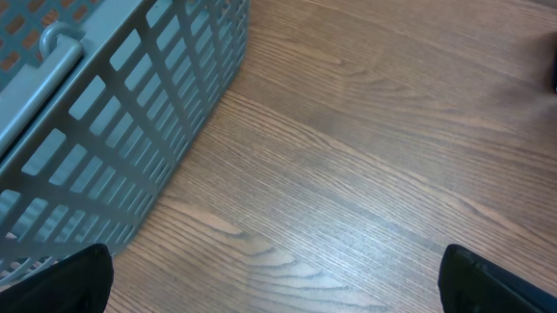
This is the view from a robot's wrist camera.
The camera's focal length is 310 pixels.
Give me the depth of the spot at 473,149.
16.5 inches.
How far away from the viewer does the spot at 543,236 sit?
15.1 inches.
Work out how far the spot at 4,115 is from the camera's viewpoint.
4.9 inches.
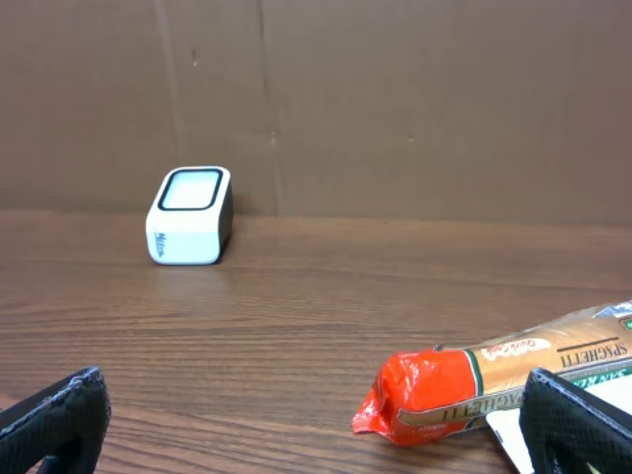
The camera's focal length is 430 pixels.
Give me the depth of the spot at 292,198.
25.3 inches.
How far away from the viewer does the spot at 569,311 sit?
16.3 inches.
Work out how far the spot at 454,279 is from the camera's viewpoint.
18.6 inches.
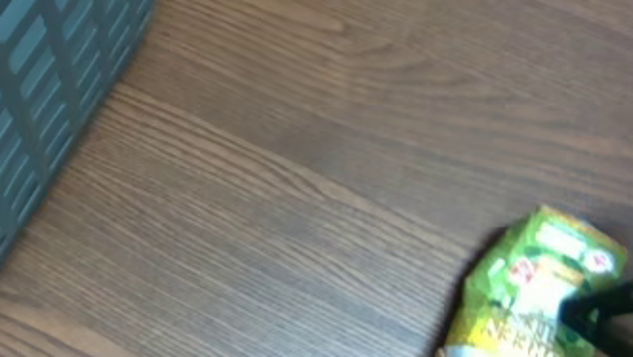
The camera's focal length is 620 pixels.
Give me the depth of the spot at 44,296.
14.2 inches.
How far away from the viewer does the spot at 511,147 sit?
18.1 inches.
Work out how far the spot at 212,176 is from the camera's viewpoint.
16.2 inches.
